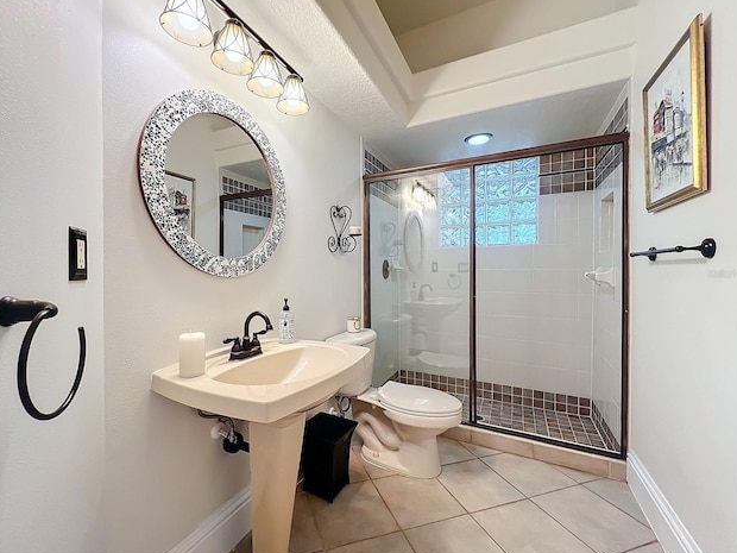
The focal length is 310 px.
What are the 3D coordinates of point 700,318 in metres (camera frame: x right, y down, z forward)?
(1.13, 0.14, 1.03)

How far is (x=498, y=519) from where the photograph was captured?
1430mm

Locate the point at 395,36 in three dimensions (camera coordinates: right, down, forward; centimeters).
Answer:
(23, -204, 257)

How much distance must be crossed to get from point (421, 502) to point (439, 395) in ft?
1.77

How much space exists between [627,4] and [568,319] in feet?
6.77

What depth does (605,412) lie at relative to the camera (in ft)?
6.80

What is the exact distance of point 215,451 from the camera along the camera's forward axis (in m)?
1.25

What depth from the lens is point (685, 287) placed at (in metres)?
1.12

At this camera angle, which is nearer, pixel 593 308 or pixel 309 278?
pixel 309 278

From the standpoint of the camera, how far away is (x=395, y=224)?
2.78 m

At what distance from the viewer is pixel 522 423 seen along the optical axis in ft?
7.36

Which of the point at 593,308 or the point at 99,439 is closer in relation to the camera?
the point at 99,439

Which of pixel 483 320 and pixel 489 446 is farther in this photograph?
pixel 483 320

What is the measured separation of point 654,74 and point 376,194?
1698 millimetres

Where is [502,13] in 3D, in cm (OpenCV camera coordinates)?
(96, -189, 217)

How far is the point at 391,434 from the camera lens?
6.08ft

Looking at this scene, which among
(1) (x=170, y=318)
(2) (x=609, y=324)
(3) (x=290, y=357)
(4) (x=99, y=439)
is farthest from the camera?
(2) (x=609, y=324)

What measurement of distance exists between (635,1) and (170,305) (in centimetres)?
267

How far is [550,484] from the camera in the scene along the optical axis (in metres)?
1.66

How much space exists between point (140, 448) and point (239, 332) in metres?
0.50

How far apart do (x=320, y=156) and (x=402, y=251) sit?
123 centimetres

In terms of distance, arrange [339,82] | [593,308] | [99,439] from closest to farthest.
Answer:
[99,439] < [339,82] < [593,308]

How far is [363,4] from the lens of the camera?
147cm
